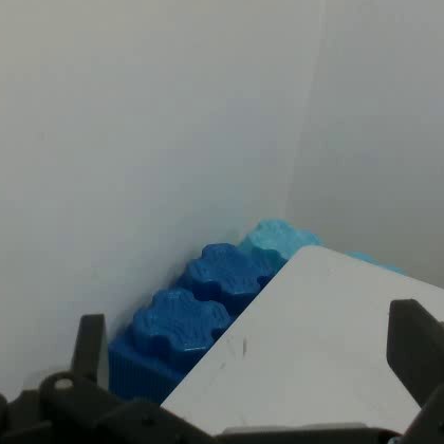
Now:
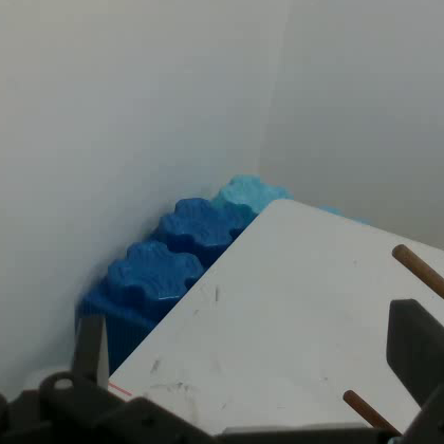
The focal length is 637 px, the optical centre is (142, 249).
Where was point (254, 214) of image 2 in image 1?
[283, 260]
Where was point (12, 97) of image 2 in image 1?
[37, 151]
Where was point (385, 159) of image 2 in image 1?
[417, 202]
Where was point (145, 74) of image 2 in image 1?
[171, 123]
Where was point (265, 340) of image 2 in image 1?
[296, 397]
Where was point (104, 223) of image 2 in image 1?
[129, 271]
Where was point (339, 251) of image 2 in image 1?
[372, 300]
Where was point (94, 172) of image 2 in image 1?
[119, 221]
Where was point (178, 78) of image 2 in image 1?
[204, 125]
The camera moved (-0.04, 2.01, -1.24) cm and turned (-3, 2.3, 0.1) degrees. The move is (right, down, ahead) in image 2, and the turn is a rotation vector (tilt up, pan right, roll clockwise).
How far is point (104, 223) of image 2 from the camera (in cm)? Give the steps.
Match in image 1: (129, 271)
Lens distortion: small
Corrected for the turn = (129, 271) rotated by (3, -2.3, -0.1) degrees = (103, 238)
Shift in y = 238 - 223 = 15 px
Pixels from centre = 238 - 249 = -11 px
Depth = (focal length · move down - pixels from centre · move ahead) / shift = (637 · 2.01 - (-11) · (-1.24)) / 15 = (1280.37 - 13.64) / 15 = 1266.73 / 15 = 84.4 cm
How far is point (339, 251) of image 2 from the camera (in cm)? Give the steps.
Match in image 1: (372, 300)
Lens distortion: small
Corrected for the turn = (372, 300) rotated by (3, -2.3, -0.1) degrees = (343, 266)
Shift in y = 266 - 251 = 15 px
Pixels from centre = 266 - 249 = 17 px
Depth = (focal length · move down - pixels from centre · move ahead) / shift = (637 · 2.01 - 17 · (-1.24)) / 15 = (1280.37 - (-21.08)) / 15 = 1301.45 / 15 = 86.8 cm
